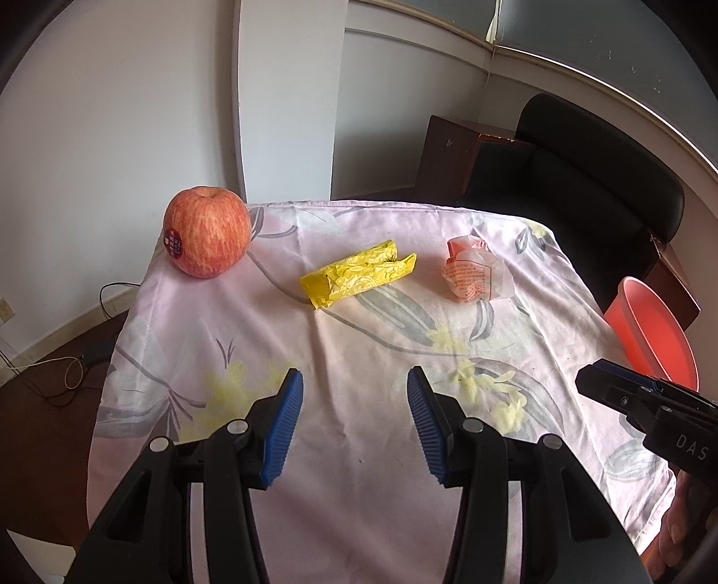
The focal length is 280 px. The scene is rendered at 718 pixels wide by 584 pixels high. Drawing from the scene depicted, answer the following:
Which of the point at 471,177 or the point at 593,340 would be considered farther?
the point at 471,177

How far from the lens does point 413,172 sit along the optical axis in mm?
1282

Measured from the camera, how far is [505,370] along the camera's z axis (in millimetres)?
195

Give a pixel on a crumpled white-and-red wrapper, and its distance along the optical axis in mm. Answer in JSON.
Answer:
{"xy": [471, 274], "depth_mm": 214}

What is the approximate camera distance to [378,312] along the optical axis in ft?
0.721

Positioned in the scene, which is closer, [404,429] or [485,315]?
[404,429]

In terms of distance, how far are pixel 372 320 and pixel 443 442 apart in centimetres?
14.4

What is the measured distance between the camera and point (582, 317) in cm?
23.3

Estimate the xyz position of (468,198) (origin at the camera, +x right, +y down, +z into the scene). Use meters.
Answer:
(0.317, -0.305, 0.703)

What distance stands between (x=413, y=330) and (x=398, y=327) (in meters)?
0.012

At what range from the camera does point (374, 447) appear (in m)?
0.149

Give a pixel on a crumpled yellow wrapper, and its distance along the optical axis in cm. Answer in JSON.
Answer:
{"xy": [356, 274], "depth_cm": 19.4}

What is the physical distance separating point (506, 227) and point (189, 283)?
37.5 cm

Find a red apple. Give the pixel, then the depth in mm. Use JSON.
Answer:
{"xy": [206, 238], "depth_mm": 187}

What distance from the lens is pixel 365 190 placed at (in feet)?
3.968

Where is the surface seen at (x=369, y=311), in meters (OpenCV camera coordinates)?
(0.010, 0.004, 0.219)

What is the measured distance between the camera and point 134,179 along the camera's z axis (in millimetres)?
516

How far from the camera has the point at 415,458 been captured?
147mm

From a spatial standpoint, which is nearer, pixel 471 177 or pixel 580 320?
pixel 580 320

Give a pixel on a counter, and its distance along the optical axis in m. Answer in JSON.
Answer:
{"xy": [368, 494], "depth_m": 0.129}

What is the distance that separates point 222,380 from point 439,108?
1.418m
